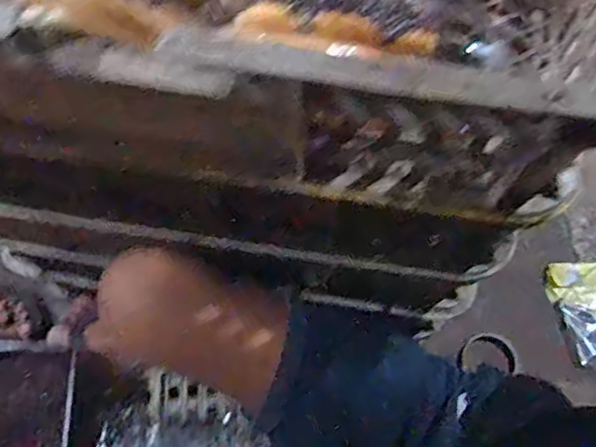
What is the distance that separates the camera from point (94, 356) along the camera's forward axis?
0.646 metres

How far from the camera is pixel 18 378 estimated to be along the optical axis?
623 millimetres

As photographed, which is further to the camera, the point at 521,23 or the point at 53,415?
the point at 53,415

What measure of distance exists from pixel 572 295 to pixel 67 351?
29.62 inches

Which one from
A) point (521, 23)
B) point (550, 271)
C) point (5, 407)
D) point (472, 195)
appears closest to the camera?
point (472, 195)

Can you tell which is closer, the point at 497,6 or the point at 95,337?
the point at 497,6

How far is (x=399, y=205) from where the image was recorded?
0.402 meters

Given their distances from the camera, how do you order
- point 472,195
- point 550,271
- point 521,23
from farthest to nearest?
point 550,271, point 521,23, point 472,195

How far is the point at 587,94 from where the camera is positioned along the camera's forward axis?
377 mm

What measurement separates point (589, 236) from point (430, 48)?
0.746 metres

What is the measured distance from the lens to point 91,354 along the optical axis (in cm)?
64.6

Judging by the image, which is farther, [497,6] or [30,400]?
[30,400]

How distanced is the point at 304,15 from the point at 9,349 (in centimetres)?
48.5

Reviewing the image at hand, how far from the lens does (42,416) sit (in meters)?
0.613

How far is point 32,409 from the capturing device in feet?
2.008

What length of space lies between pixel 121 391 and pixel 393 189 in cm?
40.9

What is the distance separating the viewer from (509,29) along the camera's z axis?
1.453ft

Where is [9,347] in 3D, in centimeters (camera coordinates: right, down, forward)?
(-29.9, 12.8, 63.3)

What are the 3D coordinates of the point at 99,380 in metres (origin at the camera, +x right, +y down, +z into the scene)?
(-0.209, 0.166, 0.642)

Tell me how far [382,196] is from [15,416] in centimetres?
44.7

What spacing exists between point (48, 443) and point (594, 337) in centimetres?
78.2

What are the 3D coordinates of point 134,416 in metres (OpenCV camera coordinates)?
(-0.172, 0.204, 0.642)

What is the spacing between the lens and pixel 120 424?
2.074 feet
